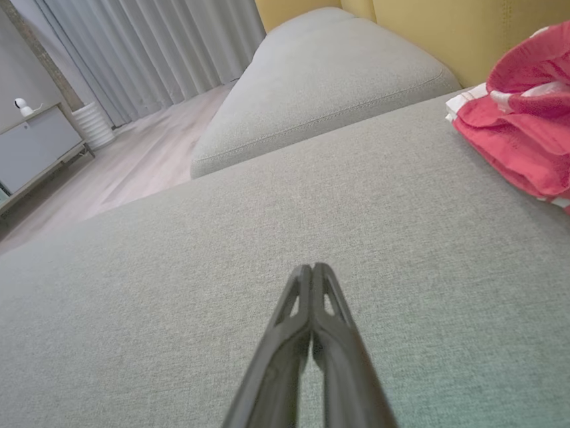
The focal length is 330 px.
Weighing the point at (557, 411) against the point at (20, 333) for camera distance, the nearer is the point at (557, 411).
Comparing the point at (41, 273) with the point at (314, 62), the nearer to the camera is the point at (41, 273).
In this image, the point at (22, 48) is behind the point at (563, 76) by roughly 282.4 cm.
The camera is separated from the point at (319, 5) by 250.1 cm.
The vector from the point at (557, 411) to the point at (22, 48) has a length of 403.3 cm.
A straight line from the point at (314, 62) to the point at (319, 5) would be 200.6 cm long.
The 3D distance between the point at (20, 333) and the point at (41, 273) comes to 10.7 cm.
